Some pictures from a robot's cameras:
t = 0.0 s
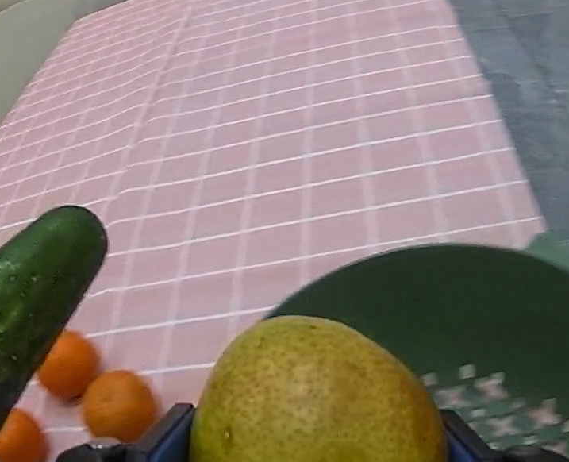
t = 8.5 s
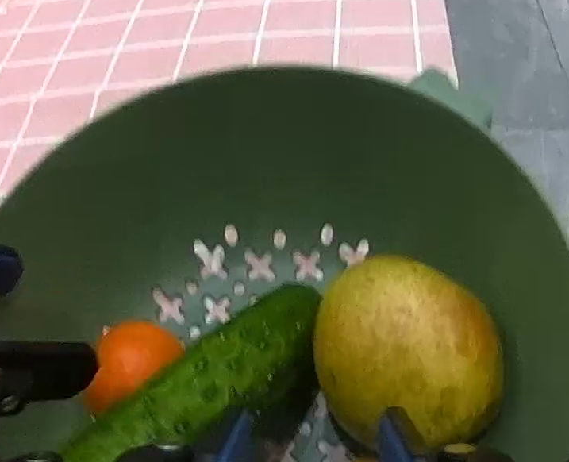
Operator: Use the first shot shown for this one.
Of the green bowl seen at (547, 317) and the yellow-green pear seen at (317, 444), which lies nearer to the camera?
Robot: yellow-green pear
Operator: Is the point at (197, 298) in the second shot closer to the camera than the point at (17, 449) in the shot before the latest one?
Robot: Yes.
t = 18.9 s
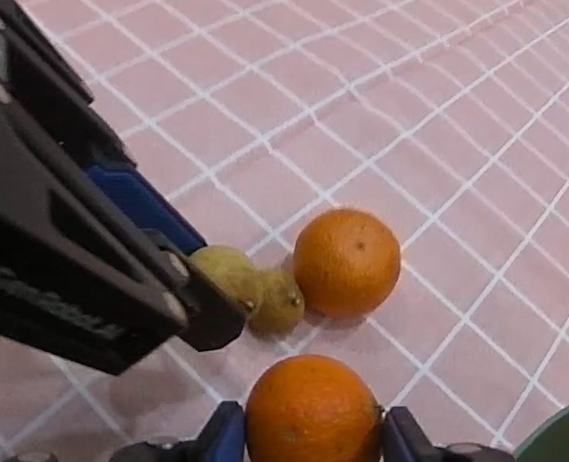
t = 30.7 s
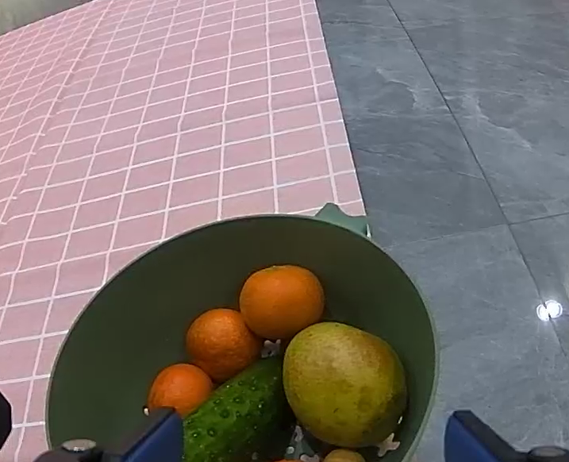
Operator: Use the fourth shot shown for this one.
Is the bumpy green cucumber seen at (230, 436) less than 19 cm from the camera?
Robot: No.
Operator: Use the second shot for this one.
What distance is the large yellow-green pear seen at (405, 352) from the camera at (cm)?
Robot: 16.3
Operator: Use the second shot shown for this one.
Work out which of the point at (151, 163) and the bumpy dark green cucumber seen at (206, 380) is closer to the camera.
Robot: bumpy dark green cucumber seen at (206, 380)
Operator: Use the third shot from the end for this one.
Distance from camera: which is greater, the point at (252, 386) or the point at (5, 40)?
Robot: point at (5, 40)
